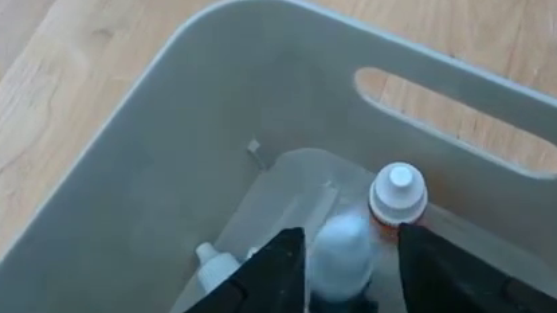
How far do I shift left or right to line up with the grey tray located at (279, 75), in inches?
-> 0.7 in to the left
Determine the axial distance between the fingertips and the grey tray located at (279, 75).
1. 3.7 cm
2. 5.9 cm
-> 1
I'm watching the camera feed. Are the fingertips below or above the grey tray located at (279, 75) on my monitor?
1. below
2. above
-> 1
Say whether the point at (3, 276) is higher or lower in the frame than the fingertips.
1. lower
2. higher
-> 1
